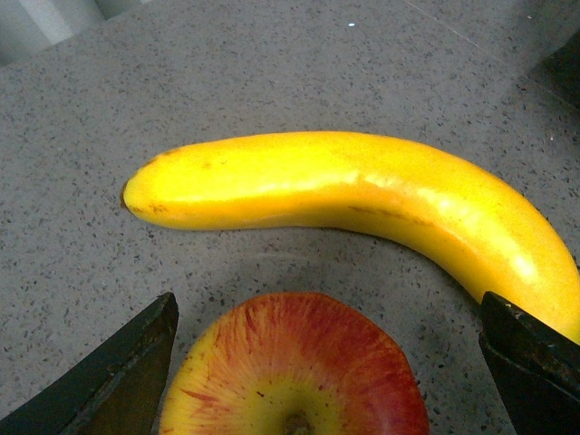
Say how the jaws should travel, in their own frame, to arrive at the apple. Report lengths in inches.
0.3 inches to the left, 0.1 inches down, 0.9 inches back
